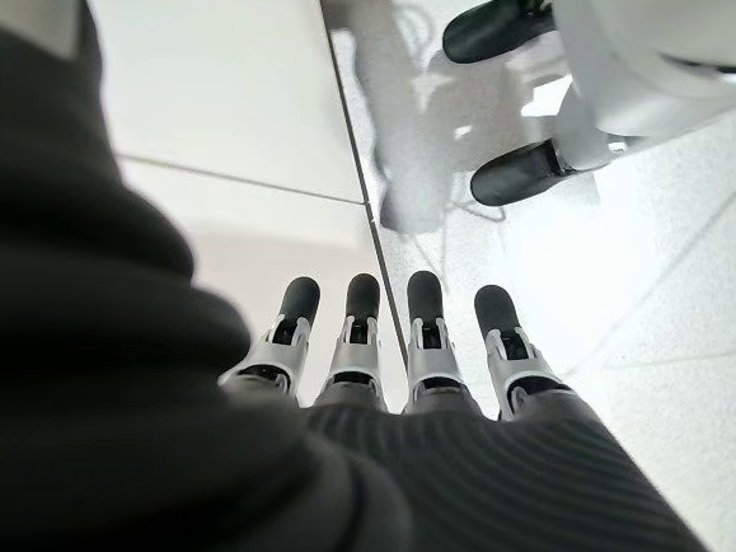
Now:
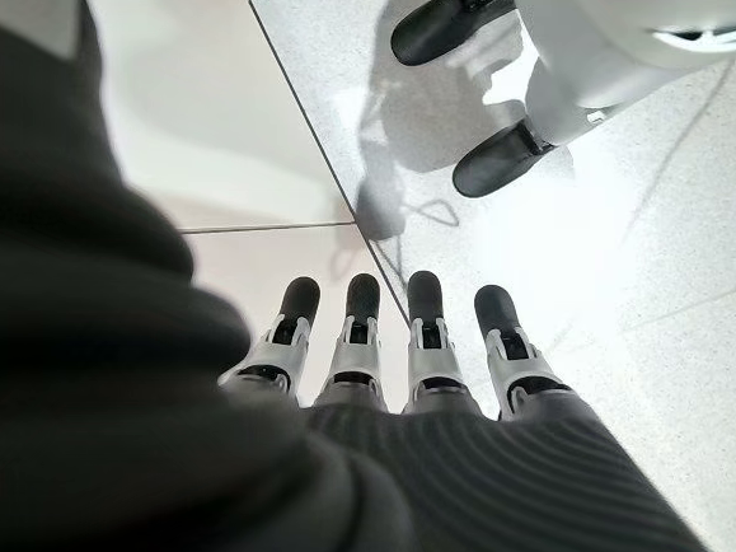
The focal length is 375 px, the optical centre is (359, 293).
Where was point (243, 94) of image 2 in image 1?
[278, 53]
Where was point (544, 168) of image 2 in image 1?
[564, 192]
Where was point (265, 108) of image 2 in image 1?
[298, 72]
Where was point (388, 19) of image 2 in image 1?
[444, 11]
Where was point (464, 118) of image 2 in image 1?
[496, 125]
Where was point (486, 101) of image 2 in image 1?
[523, 112]
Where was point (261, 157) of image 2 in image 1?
[281, 117]
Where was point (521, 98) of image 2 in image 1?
[556, 116]
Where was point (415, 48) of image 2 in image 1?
[464, 46]
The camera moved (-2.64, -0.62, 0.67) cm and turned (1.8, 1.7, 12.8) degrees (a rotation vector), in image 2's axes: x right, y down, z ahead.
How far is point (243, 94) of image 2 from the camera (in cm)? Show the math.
Match in image 1: (278, 53)
Lens distortion: small
With the camera's turn undone = (278, 53) rotated by (-1.8, -1.7, -12.8) degrees = (218, 92)
Shift in x = 218 - 243 = -25 px
Pixels from centre = 218 - 359 = -141 px
Depth = (focal length * move right - pixels from centre * move ahead) / shift = (375 * (-2.64) - (-141) * 0.67) / (-25) = (-990 - (-94.47)) / (-25) = -895.53 / (-25) = 35.8 cm
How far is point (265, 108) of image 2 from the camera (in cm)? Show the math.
Match in image 1: (298, 72)
Lens distortion: small
With the camera's turn undone = (298, 72) rotated by (-1.8, -1.7, -12.8) degrees = (242, 106)
Shift in x = 242 - 265 = -23 px
Pixels from centre = 242 - 359 = -117 px
Depth = (focal length * move right - pixels from centre * move ahead) / shift = (375 * (-2.64) - (-117) * 0.67) / (-23) = (-990 - (-78.39)) / (-23) = -911.61 / (-23) = 39.6 cm
